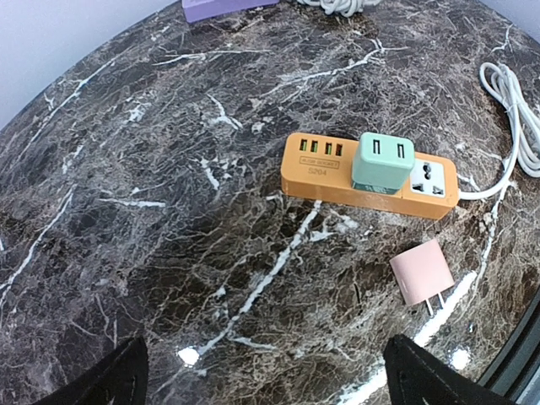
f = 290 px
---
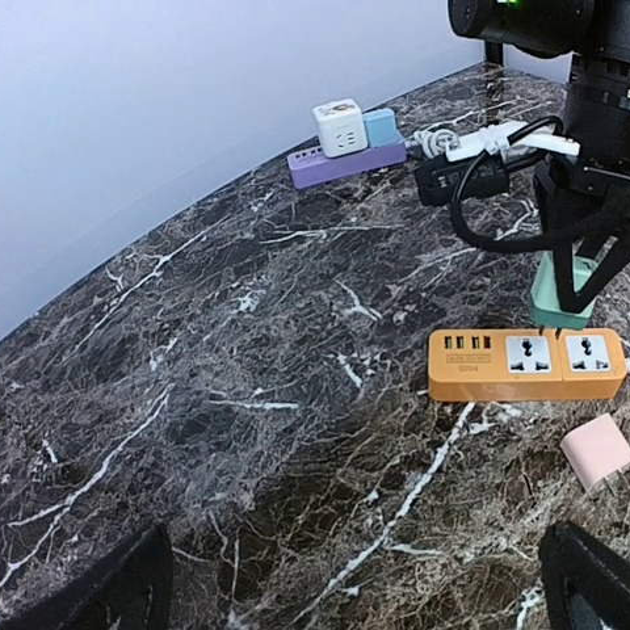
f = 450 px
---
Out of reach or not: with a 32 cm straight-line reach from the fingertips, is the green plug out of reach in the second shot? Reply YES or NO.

NO.

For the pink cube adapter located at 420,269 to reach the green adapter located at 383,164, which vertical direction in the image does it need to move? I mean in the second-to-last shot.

Up.

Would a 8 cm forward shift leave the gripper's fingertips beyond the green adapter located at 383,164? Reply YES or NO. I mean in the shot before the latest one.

NO.

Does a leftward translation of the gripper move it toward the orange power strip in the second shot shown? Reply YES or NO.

NO.

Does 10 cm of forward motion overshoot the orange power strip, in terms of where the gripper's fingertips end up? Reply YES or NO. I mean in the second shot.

NO.

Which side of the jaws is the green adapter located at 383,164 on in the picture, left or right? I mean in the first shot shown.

Right.

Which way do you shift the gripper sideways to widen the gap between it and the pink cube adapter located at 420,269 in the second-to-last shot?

Left.

